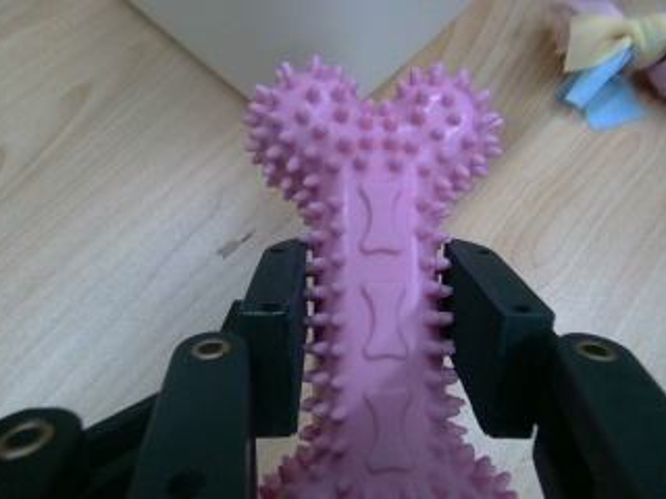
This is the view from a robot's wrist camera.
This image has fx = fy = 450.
| the point at (608, 246) distance to camera | 22.2 centimetres. |
| farther item, the point at (438, 342) vs the point at (506, 188) | The point at (506, 188). |
| shallower of the point at (65, 308) and the pink spiky rubber bone seen at (373, 240) | The pink spiky rubber bone seen at (373, 240). |
| viewer distance to the point at (284, 418) | 7.8 centimetres. |
| the point at (325, 202) vs the point at (107, 362) nearer camera | The point at (325, 202). |
| real distance the pink spiky rubber bone seen at (373, 240) to the point at (284, 418) | 3.9 centimetres. |
